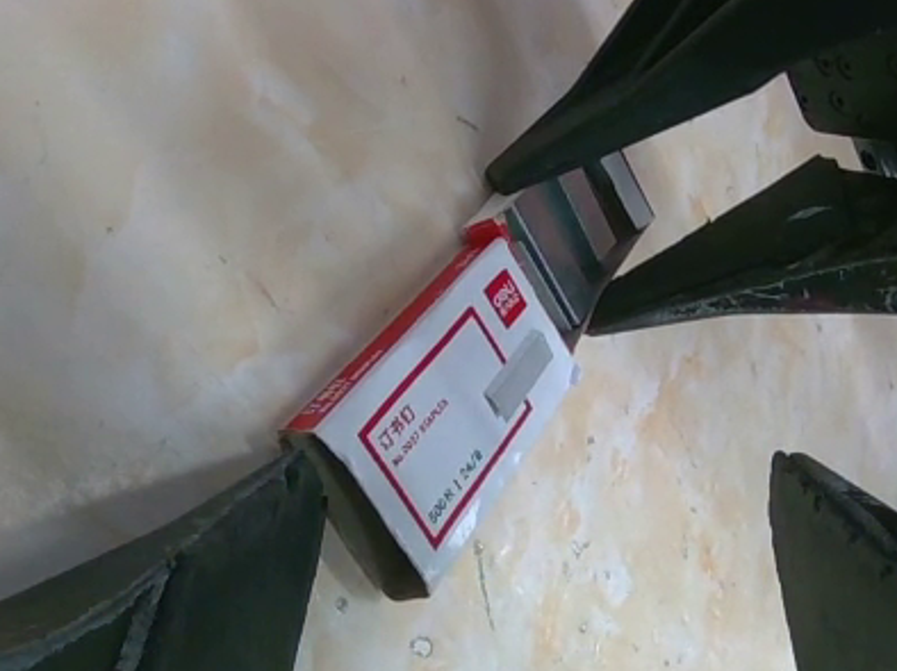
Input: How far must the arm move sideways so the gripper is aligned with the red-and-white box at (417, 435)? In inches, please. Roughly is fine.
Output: 1 inch to the left.
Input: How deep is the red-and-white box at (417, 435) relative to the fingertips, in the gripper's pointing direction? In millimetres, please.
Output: 12 millimetres.
